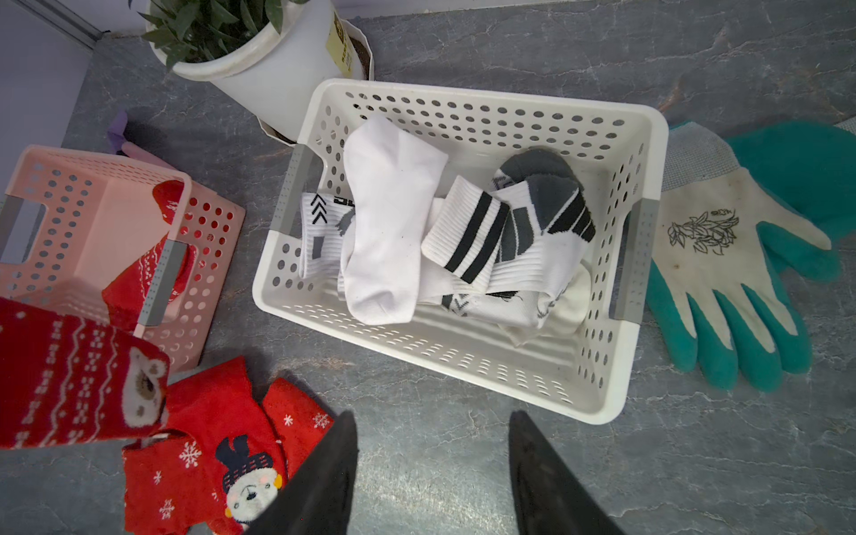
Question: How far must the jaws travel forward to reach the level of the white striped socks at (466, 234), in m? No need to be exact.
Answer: ~0.16 m

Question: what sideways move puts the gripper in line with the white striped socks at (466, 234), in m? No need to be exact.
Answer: 0.03 m right

